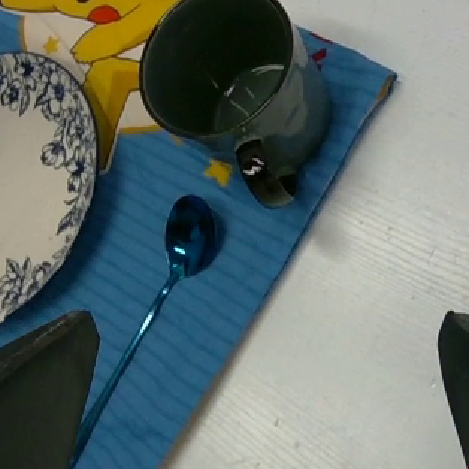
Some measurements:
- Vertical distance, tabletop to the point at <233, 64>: 2.4 cm
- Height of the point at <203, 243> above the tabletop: 1.7 cm
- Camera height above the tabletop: 33.4 cm
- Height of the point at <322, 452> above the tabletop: 0.0 cm
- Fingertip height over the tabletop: 19.4 cm
